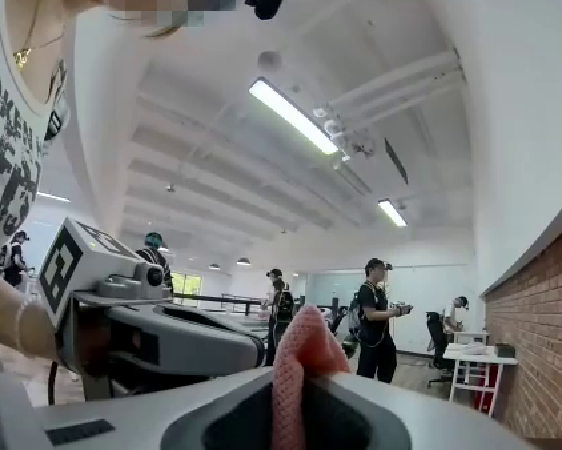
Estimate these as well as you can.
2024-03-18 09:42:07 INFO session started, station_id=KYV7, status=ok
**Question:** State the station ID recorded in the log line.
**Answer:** KYV7

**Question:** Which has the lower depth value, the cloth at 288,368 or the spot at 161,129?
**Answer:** cloth at 288,368

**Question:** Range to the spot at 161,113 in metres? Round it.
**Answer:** 2.5

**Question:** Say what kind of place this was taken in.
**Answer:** It is a large indoor room with white walls and a high white ceiling.

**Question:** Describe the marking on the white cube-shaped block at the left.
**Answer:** It has a black-and-white square marker printed on it.

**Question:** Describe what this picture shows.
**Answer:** A gripper holds a pinkish-red cloth in a large white room, where several people in dark clothing stand in the background and a person in a patterned top is close by on the left.

